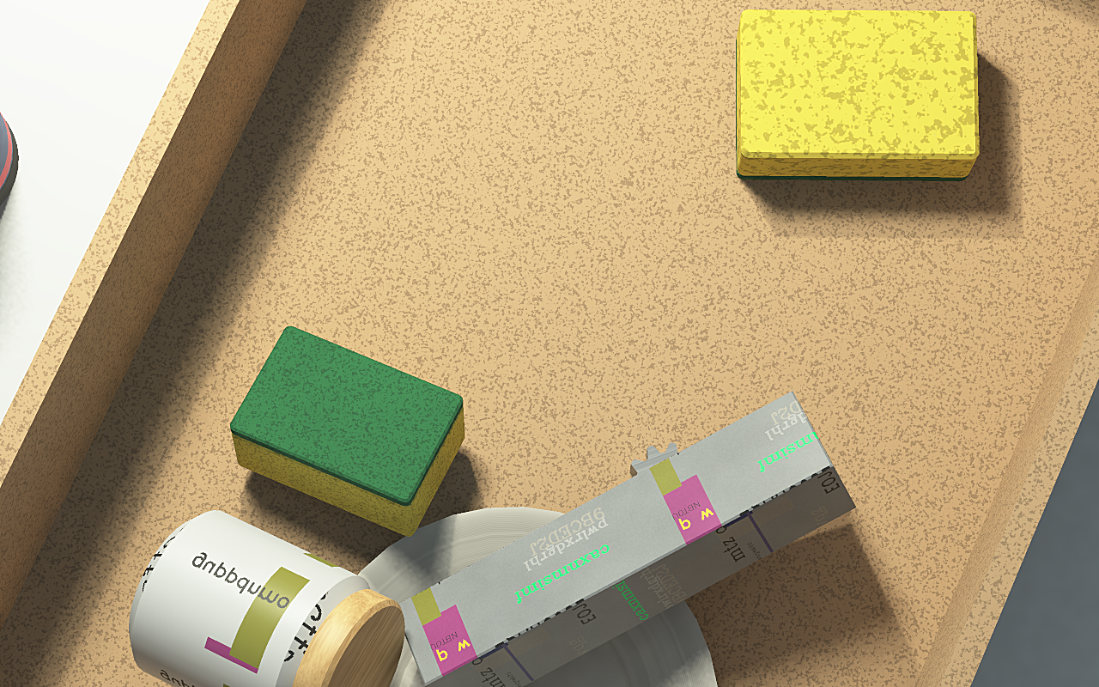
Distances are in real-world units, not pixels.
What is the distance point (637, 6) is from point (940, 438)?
0.795 ft

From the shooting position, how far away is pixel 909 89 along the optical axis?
127.6cm

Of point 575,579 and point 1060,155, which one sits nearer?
point 575,579

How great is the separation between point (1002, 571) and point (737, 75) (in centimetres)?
27.5

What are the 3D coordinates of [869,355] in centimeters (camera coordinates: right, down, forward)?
(14.4, 0.5, 129.4)

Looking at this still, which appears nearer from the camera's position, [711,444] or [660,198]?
[711,444]

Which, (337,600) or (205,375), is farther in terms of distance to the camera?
(205,375)

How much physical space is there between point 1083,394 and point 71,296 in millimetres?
415

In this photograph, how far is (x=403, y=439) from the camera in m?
1.235

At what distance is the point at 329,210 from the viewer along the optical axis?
130.9 cm

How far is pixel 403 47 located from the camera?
1.324m

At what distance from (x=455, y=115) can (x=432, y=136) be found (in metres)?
0.014

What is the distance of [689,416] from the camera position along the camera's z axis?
1289 mm

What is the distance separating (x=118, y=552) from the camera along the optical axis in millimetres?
1278

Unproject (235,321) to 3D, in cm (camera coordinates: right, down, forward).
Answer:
(-14.1, -1.0, 129.8)

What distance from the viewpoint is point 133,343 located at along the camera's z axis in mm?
1283

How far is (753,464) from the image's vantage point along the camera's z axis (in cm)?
120.8
